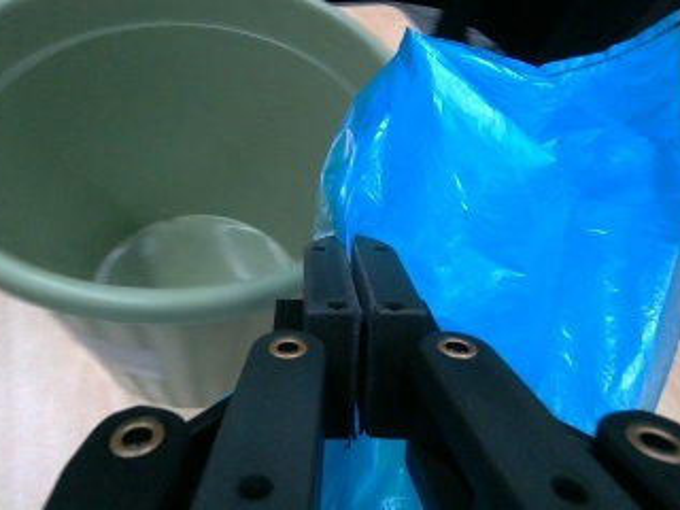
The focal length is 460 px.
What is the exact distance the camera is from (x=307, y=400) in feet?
0.20

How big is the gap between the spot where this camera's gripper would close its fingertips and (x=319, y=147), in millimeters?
195

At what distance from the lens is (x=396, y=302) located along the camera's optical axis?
3.16 inches

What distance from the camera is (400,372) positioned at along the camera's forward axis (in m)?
0.08

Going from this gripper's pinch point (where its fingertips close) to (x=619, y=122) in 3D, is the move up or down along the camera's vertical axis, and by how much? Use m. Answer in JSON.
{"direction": "up", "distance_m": 0.049}

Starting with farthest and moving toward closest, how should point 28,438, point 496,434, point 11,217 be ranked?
1. point 28,438
2. point 11,217
3. point 496,434

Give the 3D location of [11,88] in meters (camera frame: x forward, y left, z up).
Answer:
(0.217, 0.165, 0.084)

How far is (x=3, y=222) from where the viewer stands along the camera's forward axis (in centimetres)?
21.0

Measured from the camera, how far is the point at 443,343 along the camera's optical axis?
7.3 cm

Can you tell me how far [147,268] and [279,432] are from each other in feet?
1.06

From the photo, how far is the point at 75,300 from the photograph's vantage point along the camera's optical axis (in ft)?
0.46

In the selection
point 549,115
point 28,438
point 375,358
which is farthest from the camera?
point 28,438

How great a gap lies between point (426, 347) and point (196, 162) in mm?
299

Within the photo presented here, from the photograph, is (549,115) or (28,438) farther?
(28,438)

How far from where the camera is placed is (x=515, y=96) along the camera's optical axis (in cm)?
15.4

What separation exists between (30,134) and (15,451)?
19.2 centimetres

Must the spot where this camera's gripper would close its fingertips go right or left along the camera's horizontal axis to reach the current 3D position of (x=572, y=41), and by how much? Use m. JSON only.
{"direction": "right", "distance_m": 0.728}

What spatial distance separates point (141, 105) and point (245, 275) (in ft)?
0.47

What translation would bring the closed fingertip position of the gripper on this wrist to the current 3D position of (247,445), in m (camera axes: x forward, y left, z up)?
(-0.060, 0.009, -0.016)

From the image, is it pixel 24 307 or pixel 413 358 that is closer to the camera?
pixel 413 358

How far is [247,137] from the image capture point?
12.53 inches

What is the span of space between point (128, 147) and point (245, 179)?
8.5 centimetres

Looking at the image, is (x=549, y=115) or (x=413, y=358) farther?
(x=549, y=115)

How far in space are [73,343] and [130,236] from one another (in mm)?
89

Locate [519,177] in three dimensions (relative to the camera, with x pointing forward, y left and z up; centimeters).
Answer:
(14.3, -5.3, 2.3)

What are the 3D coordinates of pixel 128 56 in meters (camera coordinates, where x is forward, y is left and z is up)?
(0.263, 0.125, 0.118)

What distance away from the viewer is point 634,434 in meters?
0.06
